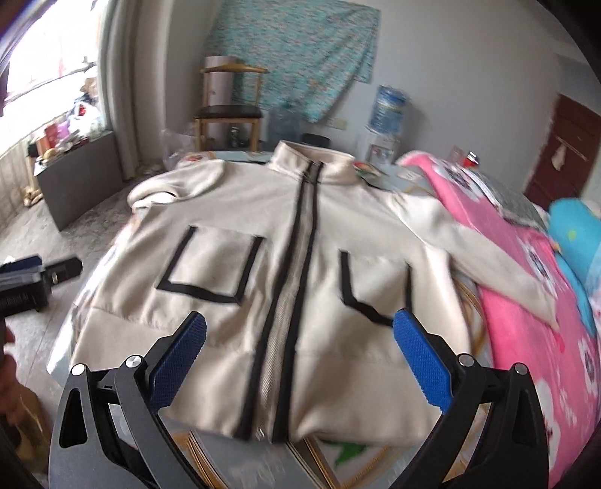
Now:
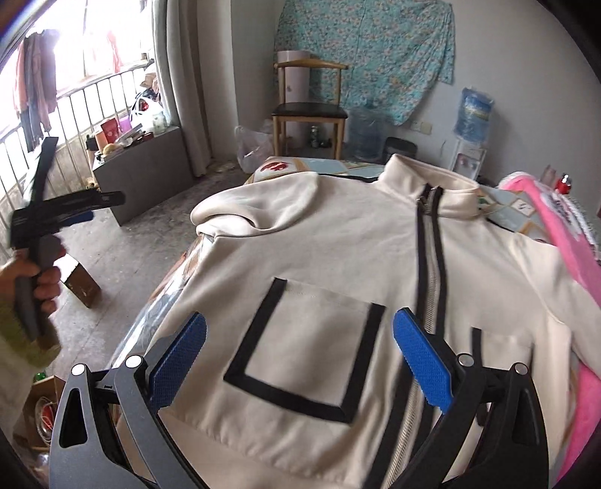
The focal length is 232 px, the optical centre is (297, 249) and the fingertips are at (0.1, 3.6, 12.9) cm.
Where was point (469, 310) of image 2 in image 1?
[338, 239]
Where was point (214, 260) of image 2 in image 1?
[148, 219]
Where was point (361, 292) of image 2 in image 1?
[248, 230]
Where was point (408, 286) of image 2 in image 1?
[284, 225]
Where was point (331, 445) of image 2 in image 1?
[227, 318]
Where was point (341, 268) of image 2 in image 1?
[235, 217]
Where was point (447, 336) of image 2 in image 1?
[315, 255]
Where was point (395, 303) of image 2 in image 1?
[273, 235]
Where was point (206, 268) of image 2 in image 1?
[143, 224]
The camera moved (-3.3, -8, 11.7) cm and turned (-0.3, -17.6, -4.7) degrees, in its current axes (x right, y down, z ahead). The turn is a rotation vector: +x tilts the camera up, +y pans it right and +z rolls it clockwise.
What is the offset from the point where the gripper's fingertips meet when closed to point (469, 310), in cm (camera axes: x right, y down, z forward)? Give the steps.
Match in image 1: (338, 239)
Lens distortion: too large to triangulate
Depth ≈ 20.5 cm
Right of the camera ≈ 19.7 cm
Down from the camera ≈ 7.0 cm
From the fingertips = (right, down, depth) - fingertips = (19.7, 7.0, 20.5) - (0.1, 3.6, 12.9) = (19.6, 3.4, 7.6) cm
Between the fingers? no
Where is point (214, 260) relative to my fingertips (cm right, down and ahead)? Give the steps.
Match in image 1: (148, 219)
Lens distortion: too large to triangulate
Depth ≈ 25.9 cm
Right of the camera ≈ -9.7 cm
Down from the camera ≈ 1.3 cm
From the fingertips = (right, down, depth) - fingertips = (-9.7, 1.3, 25.9) - (0.1, 3.6, 12.9) = (-9.8, -2.3, 13.0) cm
Between the fingers? no
